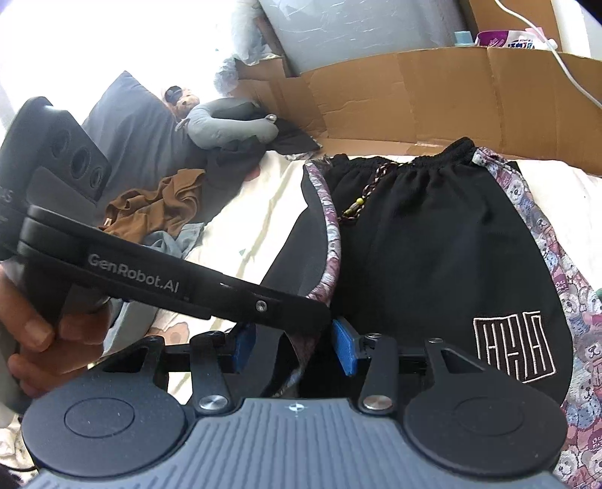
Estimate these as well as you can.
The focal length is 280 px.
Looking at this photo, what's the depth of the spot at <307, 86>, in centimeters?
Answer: 68.6 centimeters
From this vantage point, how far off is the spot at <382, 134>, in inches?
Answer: 25.2 inches
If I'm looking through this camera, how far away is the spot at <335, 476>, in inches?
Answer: 1.5 inches
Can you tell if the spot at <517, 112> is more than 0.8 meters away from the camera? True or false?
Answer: false
